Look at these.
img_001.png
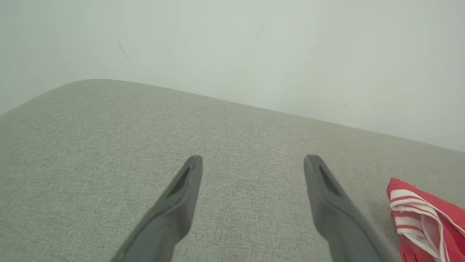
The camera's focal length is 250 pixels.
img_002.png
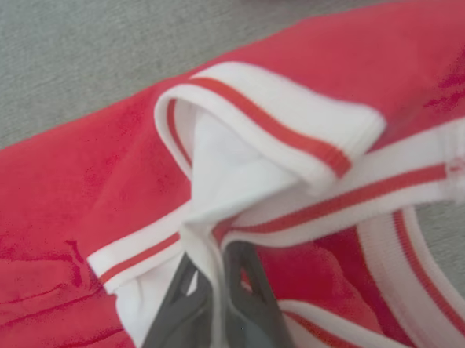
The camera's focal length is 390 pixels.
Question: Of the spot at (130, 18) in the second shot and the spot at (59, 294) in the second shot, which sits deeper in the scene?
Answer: The spot at (130, 18) in the second shot.

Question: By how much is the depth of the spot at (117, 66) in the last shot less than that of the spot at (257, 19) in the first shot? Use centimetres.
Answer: 39.8 centimeters.

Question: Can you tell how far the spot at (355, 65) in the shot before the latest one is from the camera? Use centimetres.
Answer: 61.6 centimeters.

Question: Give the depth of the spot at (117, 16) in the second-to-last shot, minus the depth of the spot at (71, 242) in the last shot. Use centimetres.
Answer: 43.6 centimeters.

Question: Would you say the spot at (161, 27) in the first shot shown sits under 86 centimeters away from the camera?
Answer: Yes.

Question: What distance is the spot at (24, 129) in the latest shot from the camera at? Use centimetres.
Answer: 19.3 centimeters.

